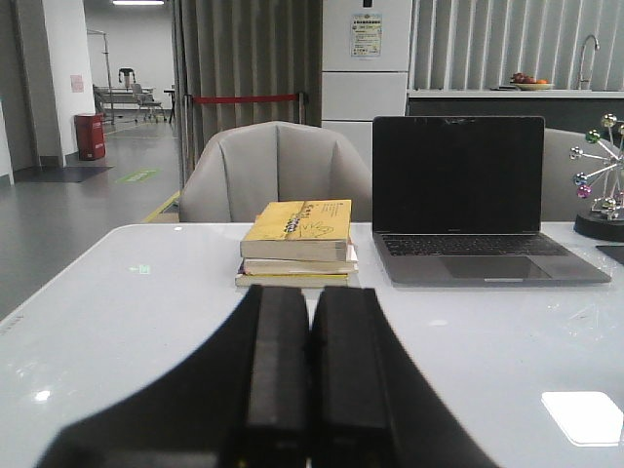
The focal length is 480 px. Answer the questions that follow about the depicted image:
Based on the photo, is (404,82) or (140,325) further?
(404,82)

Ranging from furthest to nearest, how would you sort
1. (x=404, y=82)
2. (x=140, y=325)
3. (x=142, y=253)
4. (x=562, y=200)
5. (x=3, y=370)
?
1. (x=404, y=82)
2. (x=562, y=200)
3. (x=142, y=253)
4. (x=140, y=325)
5. (x=3, y=370)

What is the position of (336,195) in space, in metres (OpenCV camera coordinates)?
(0.059, -0.041, 1.170)

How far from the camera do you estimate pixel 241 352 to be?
87mm

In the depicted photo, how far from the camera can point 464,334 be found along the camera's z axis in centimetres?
53.0

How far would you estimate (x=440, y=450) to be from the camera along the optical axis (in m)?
0.07

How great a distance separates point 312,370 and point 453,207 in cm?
79.7

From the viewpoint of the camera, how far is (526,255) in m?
0.73

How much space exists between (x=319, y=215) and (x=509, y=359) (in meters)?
0.35

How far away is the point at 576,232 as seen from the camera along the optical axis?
881 millimetres

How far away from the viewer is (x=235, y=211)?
1156mm

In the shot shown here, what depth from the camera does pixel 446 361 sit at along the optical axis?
19.00 inches

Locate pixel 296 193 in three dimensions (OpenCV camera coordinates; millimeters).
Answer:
(-40, -48, 1210)

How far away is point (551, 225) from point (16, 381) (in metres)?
0.88

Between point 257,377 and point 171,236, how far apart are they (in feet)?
2.65

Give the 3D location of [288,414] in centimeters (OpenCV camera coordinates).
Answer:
(-0.4, 3.1, 7.3)

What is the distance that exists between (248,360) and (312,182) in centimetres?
111.7

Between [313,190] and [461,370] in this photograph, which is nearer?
[461,370]

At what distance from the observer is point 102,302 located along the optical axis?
0.60 m

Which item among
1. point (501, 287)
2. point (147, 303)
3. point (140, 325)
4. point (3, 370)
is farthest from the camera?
point (501, 287)

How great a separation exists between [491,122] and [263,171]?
57.0 cm

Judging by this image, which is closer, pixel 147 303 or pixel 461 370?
pixel 461 370

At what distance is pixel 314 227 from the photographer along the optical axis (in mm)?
686
